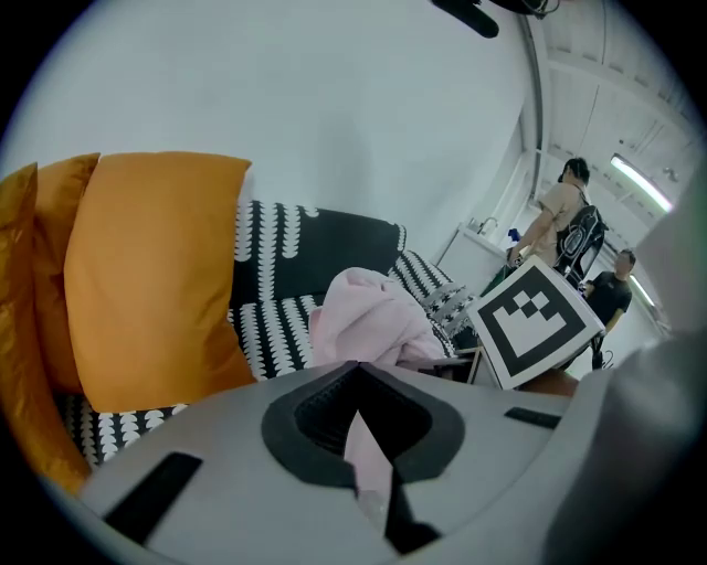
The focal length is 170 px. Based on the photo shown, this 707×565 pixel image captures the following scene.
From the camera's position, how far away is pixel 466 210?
1.176m

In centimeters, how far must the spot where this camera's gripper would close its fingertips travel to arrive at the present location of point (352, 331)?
4.1

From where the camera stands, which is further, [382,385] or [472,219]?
[472,219]

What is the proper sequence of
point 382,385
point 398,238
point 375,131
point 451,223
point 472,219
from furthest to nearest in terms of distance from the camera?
point 472,219
point 451,223
point 398,238
point 375,131
point 382,385

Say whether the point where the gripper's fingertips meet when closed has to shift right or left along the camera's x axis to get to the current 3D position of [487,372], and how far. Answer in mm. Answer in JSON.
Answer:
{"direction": "right", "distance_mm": 78}

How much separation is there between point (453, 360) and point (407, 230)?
85.8cm

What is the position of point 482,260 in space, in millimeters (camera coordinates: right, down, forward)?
(1053, -157, 1163)

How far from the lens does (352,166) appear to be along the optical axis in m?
0.505

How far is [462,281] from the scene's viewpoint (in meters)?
1.312

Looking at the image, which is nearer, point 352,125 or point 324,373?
point 324,373

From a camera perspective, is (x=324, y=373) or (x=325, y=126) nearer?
(x=324, y=373)

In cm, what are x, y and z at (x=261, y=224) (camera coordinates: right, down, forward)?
(-24.4, -14.7, 39.7)

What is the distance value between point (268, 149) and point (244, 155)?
0.216 ft

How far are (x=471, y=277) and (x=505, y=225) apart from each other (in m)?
2.332

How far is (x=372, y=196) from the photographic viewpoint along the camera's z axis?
626 mm

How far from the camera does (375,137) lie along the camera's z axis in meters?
0.470

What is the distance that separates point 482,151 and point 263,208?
1392mm

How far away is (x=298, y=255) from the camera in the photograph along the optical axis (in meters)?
0.500

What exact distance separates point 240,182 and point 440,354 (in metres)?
0.474

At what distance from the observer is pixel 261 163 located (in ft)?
1.181

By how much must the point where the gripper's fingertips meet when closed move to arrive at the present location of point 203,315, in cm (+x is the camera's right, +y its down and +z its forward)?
(-24.5, 0.2, 10.0)

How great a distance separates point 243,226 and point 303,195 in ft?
0.687

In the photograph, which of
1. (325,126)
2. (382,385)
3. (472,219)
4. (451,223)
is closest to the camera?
(382,385)

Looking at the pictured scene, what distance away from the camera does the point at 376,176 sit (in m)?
0.572

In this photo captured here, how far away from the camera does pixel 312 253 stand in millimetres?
527

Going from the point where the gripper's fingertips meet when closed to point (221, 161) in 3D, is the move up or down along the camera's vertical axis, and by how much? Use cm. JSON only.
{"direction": "up", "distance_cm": 29.9}

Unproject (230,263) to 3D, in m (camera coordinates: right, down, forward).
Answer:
(-0.236, -0.032, 0.277)
